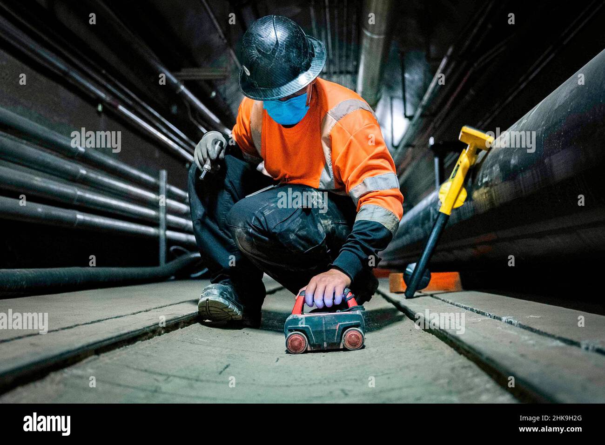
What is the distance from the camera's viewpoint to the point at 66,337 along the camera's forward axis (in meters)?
1.09

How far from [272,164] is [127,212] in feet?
9.20

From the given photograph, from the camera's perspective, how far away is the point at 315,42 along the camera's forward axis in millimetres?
1730

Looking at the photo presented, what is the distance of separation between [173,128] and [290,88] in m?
3.96

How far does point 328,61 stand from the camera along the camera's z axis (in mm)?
5016

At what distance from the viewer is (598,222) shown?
1.43m

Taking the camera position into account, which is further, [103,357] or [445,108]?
[445,108]

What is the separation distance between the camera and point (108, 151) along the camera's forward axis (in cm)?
421

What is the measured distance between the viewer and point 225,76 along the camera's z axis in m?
4.38

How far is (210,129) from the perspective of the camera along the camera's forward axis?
5.49 metres

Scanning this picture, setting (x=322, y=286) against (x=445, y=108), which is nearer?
(x=322, y=286)

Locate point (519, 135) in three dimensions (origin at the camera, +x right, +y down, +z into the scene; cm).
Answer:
(92, -37, 175)

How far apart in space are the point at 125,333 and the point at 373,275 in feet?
3.33

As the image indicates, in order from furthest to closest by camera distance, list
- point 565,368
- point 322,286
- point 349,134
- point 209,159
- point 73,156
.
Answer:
1. point 73,156
2. point 209,159
3. point 349,134
4. point 322,286
5. point 565,368

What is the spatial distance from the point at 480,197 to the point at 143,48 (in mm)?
3245

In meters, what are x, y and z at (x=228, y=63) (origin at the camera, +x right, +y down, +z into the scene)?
(-0.83, -1.80, 4.67)

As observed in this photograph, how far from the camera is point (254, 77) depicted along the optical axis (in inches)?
60.9

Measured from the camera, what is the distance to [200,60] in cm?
458

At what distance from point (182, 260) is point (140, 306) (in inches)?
104

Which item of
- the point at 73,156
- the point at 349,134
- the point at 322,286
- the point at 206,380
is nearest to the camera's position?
the point at 206,380

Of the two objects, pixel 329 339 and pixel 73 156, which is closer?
pixel 329 339

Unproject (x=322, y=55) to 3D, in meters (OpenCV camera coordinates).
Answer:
(0.08, -0.67, 1.65)

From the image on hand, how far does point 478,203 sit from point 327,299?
1.30m
